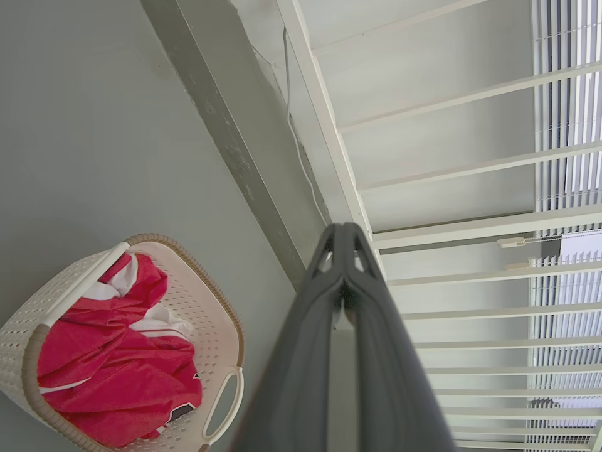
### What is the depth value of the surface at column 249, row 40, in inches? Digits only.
32

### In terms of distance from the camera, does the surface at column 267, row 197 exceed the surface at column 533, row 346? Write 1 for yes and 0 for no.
0

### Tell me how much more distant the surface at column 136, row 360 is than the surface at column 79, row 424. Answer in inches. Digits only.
3

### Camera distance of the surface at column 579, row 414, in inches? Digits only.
43

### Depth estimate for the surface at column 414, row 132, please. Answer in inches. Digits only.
38

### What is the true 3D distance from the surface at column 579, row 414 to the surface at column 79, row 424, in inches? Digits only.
65

